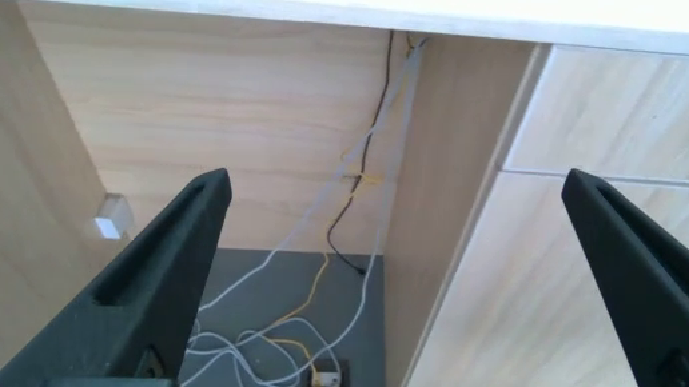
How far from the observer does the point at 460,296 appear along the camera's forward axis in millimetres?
591

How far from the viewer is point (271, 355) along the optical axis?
1.173m

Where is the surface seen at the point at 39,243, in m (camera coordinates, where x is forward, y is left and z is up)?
(0.991, 0.635, -0.105)

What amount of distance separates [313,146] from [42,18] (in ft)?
1.907

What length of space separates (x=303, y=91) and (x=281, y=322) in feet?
2.024

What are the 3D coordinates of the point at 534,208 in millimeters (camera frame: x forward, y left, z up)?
(459, -197, -16)

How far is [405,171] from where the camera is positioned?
100.5cm

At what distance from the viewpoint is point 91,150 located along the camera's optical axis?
3.765ft

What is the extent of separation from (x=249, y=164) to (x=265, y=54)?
1.015ft

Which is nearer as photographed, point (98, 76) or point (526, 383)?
point (526, 383)

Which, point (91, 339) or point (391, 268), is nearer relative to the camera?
point (91, 339)

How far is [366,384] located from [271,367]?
243mm

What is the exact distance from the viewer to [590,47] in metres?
0.330

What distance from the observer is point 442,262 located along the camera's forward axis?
61.1 cm

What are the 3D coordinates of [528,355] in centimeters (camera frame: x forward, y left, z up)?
(71.0, -29.5, -25.9)

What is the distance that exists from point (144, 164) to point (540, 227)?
995mm

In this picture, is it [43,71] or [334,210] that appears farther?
[334,210]

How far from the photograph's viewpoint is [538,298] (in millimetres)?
585

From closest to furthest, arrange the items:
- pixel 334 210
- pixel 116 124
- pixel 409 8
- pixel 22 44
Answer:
pixel 409 8
pixel 22 44
pixel 116 124
pixel 334 210

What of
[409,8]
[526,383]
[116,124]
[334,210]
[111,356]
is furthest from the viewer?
[334,210]

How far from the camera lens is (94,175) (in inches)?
46.15

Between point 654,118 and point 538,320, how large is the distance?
354mm

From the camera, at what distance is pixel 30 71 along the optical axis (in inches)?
37.16
